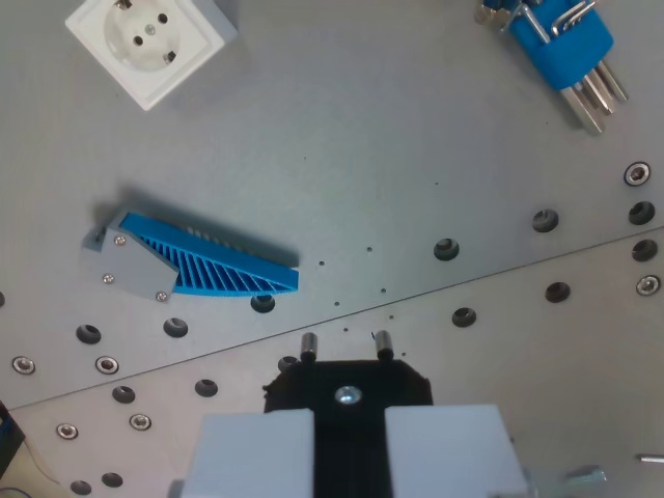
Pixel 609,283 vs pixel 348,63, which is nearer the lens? pixel 348,63
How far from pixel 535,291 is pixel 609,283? 0.054 m
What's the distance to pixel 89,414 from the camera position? 0.513 m
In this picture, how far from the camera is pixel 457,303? 0.474 m
